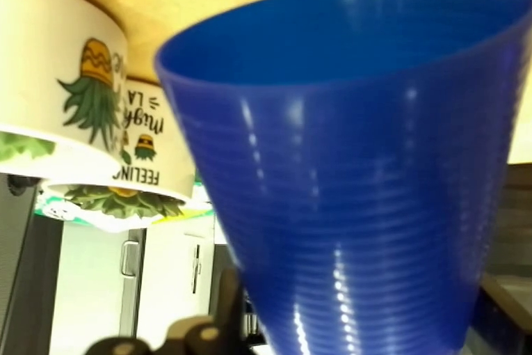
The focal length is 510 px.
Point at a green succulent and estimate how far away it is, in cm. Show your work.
Position in the image: (125, 203)
Opposite edges: (65, 197), (179, 208)
Apparent size = sqrt((179 - 65)**2 + (208 - 197)**2) = 115 px
Physical size ~ 6.2 cm
Distance from the camera = focal length * physical size / apparent size = 510 * 6.2 / 115 = 27.5 cm
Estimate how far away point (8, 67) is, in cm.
16.0
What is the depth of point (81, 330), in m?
4.291
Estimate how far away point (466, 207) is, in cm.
10.3
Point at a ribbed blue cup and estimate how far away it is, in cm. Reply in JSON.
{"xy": [344, 90], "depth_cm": 7.9}
